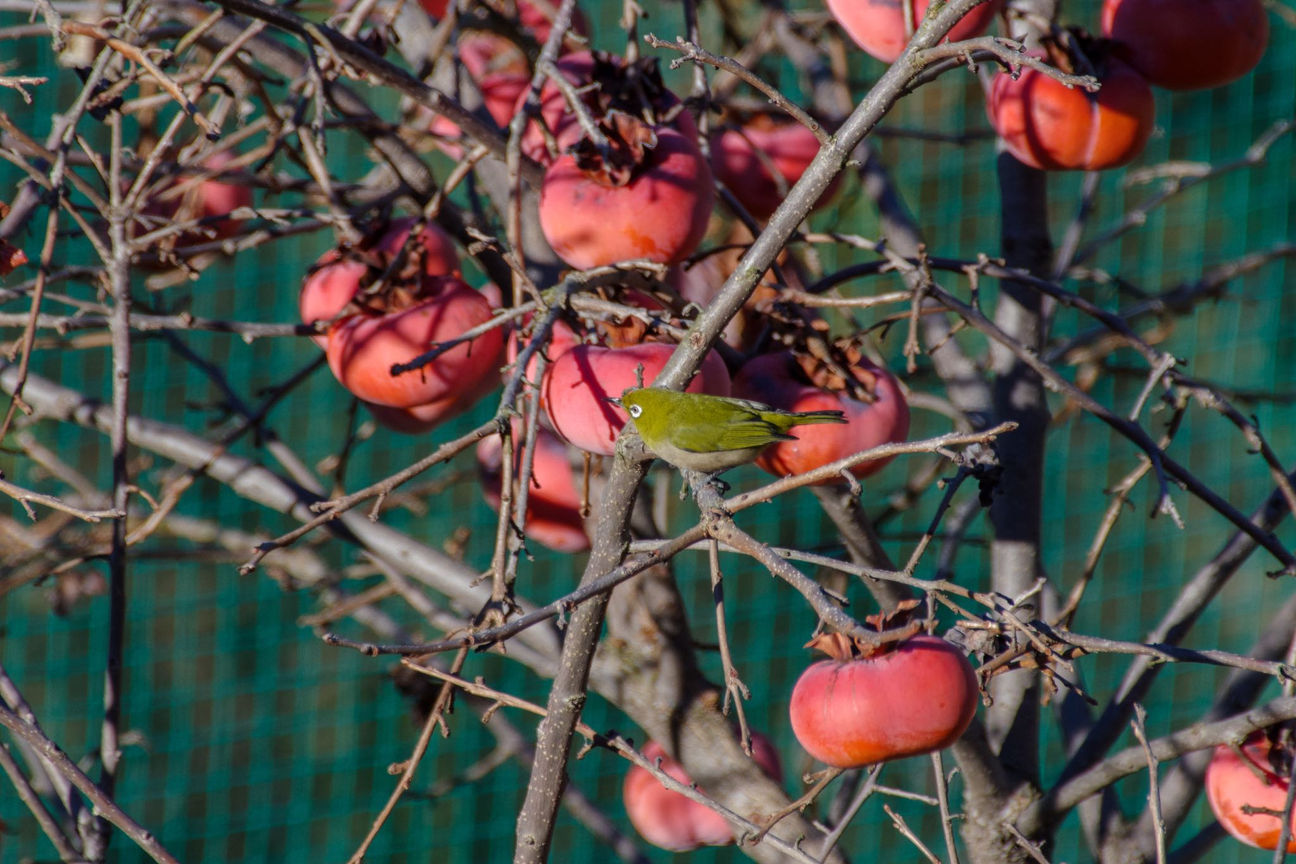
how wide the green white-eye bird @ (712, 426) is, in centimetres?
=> Approximately 3.6 centimetres
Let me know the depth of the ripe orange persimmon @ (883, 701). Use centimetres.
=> Approximately 81.4 centimetres
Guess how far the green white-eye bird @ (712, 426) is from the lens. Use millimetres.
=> Approximately 887 millimetres
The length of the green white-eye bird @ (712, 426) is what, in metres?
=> Approximately 0.113 metres
